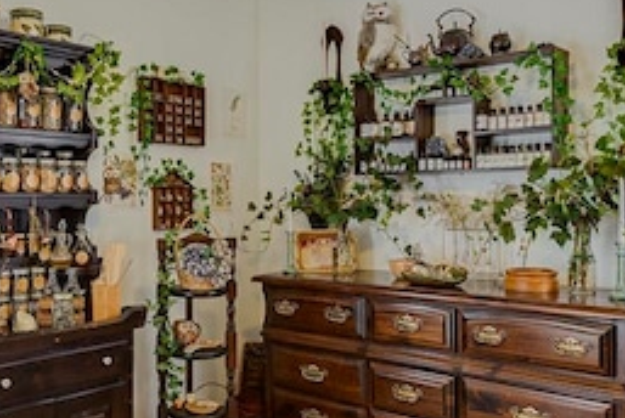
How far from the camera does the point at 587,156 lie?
3466 mm

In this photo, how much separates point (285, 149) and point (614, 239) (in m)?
1.77

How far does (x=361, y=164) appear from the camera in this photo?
3961 mm

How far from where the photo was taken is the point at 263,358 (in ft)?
12.7

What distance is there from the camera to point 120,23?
3557 mm

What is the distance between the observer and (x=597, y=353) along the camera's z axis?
2.88 metres

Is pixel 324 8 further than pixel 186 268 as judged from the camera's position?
Yes

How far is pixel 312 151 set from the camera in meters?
4.19

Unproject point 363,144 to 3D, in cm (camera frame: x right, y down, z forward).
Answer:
(24, -33, 394)

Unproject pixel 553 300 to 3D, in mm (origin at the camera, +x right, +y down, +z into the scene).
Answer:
(904, 358, 3029)

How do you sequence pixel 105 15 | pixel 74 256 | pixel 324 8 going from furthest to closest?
pixel 324 8, pixel 105 15, pixel 74 256

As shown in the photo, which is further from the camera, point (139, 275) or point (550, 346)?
point (139, 275)

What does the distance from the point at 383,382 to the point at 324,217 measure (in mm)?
980

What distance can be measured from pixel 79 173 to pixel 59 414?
1.02m

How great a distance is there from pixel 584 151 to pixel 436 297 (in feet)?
3.14

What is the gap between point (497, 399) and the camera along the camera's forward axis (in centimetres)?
306

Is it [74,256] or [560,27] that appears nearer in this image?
[74,256]

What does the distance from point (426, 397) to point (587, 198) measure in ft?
3.49

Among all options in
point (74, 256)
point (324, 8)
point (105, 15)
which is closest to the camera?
point (74, 256)

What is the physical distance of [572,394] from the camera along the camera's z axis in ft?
9.58

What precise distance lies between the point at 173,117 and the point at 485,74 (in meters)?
1.54

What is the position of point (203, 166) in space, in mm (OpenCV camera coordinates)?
(-622, -234, 4040)

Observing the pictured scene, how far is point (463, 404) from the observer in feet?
10.3
